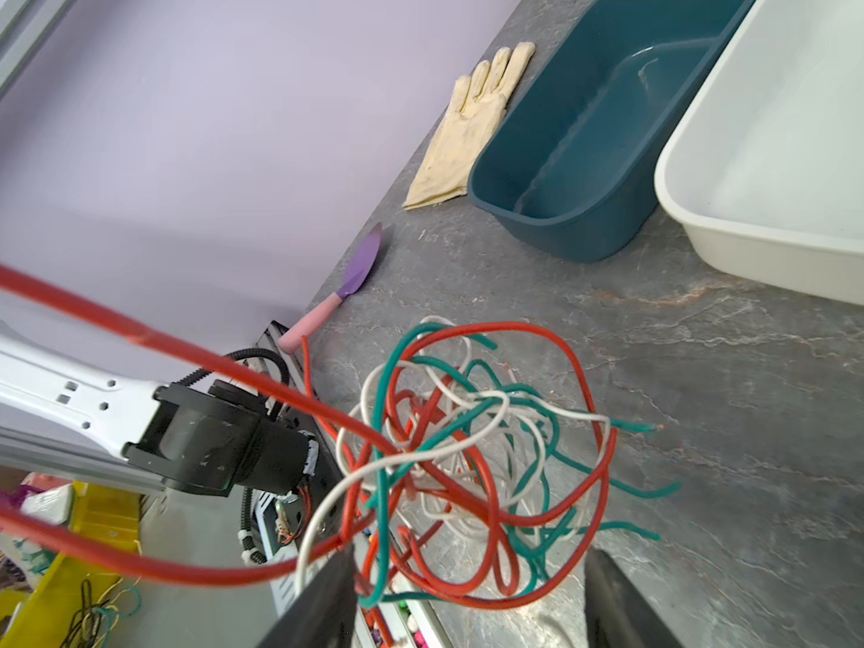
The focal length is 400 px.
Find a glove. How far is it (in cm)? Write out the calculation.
Position in the image: (480, 97)
Edge pixels: (428, 205), (504, 48)
Span in pixels = √((504 − 428)² + (205 − 48)²) = 174 px
Actual span ≈ 25.0 cm
Depth = focal length × actual span / span in pixels = 400 × 25.0 / 174 = 57.5 cm
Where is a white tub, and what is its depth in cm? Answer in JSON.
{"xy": [845, 167], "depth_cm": 24.0}
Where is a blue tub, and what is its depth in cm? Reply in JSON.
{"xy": [563, 170], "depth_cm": 39.2}
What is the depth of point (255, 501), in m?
0.475
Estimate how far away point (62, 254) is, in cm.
50.3
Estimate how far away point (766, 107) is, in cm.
28.1
